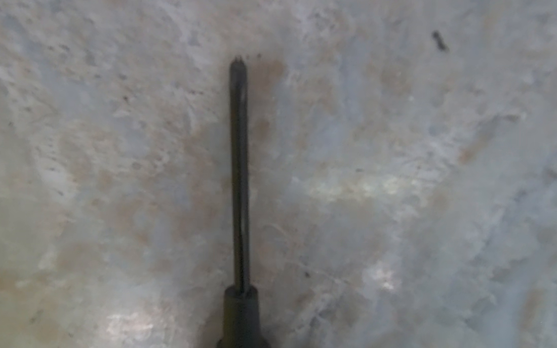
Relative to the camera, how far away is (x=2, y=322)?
86mm

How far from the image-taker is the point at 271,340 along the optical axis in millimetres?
92

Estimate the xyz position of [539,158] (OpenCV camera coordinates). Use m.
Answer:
(0.059, -0.003, 0.082)

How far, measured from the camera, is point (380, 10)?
0.07 meters

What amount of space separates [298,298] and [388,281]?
0.02 metres

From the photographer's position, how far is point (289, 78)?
0.08 meters

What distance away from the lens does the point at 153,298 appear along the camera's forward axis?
0.285ft

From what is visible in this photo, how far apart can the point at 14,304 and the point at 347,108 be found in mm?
97

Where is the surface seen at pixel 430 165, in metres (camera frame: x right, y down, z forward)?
(0.035, -0.002, 0.081)

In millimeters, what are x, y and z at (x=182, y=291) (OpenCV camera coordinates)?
(-26, 29, 87)

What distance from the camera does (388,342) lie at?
0.304ft

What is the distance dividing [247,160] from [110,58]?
0.04 metres

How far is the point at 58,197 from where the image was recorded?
0.08m

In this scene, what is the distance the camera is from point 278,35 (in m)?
0.07

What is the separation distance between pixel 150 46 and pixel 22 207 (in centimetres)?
4.8

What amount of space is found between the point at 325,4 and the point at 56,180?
2.81 inches

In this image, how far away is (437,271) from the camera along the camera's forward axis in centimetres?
8.8

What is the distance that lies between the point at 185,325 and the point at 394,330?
0.184ft

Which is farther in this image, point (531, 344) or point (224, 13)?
point (531, 344)
